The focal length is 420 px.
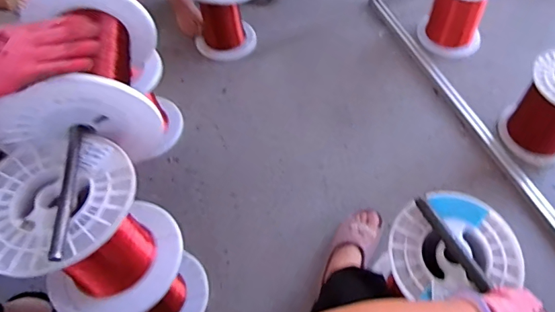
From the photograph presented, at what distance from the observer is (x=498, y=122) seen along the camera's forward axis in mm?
1116

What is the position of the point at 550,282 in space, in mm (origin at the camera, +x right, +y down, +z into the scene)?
(633, 295, 910)

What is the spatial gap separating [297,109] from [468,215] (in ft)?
2.402

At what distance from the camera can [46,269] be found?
0.555m

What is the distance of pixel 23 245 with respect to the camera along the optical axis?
574mm

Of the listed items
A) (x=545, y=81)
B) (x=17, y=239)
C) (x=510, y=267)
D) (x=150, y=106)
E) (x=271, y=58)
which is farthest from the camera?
(x=271, y=58)

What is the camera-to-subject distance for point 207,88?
1.274m

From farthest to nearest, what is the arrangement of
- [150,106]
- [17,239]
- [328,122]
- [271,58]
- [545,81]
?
1. [271,58]
2. [328,122]
3. [545,81]
4. [150,106]
5. [17,239]

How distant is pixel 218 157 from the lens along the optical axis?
1.161 meters

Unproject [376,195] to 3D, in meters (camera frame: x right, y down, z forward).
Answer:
(0.257, 0.101, 1.061)

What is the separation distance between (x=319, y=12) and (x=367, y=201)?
2.358 feet

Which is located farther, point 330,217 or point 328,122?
point 328,122

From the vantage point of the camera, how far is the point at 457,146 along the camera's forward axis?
3.568ft

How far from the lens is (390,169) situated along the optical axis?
3.583ft

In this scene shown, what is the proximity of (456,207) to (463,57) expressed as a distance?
0.884 metres

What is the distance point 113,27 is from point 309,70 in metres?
0.632

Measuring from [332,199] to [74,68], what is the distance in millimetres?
673

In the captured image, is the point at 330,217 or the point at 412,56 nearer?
the point at 330,217

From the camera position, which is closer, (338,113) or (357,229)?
(357,229)

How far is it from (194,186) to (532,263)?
0.845 meters

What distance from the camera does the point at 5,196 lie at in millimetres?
615

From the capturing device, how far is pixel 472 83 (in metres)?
1.207

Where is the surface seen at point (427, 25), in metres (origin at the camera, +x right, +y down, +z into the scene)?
(0.500, -0.432, 1.318)
